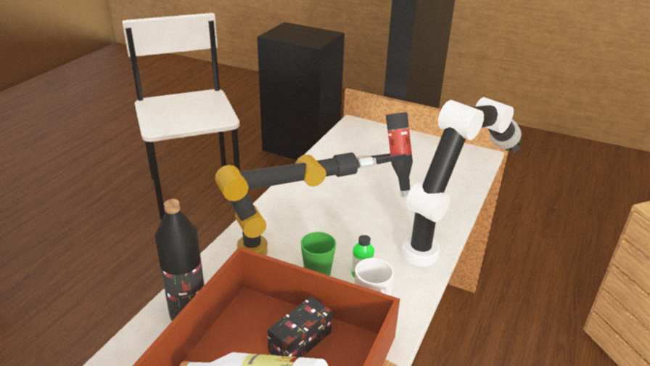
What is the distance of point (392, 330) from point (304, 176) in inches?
18.13

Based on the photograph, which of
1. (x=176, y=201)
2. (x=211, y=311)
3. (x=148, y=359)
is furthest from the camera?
(x=211, y=311)

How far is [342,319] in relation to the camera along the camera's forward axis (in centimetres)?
129.0

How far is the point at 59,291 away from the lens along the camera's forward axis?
2292mm

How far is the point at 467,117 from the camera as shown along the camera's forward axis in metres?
1.309

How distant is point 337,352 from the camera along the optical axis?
1.218 metres

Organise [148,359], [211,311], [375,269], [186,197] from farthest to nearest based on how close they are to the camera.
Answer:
1. [186,197]
2. [375,269]
3. [211,311]
4. [148,359]

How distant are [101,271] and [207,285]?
1.383m

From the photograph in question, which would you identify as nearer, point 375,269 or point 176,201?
point 176,201

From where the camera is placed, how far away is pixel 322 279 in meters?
1.251

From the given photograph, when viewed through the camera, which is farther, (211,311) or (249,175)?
(249,175)

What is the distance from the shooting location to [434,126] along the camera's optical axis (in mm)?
2046

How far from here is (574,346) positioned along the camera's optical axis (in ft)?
6.947

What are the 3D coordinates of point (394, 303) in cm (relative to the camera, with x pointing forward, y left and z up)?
(118.5, -14.7, -25.4)

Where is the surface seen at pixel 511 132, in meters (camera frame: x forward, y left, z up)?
(1.563, -0.520, 0.141)

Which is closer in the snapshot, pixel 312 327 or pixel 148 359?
pixel 148 359

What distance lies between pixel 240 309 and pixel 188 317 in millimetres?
173

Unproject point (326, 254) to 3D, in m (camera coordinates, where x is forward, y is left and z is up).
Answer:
(1.324, -0.004, -0.169)

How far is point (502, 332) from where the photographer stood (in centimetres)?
216.6

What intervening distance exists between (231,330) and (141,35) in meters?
1.799

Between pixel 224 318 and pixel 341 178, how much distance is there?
26.52 inches

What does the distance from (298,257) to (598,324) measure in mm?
1293

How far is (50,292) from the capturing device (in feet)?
7.504
